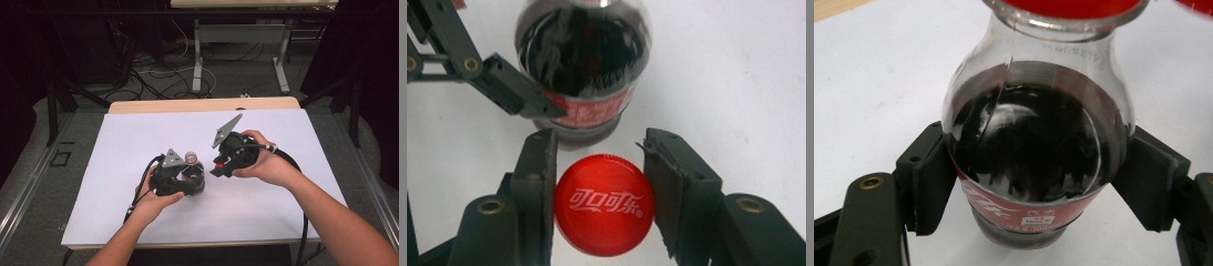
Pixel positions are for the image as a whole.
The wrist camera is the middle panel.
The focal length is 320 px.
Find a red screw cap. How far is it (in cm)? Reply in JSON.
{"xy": [603, 205], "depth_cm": 7.9}
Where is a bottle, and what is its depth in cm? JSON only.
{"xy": [580, 42], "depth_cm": 11.9}
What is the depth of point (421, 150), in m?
0.261
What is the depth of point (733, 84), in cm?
28.0
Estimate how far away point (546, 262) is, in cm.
7.6
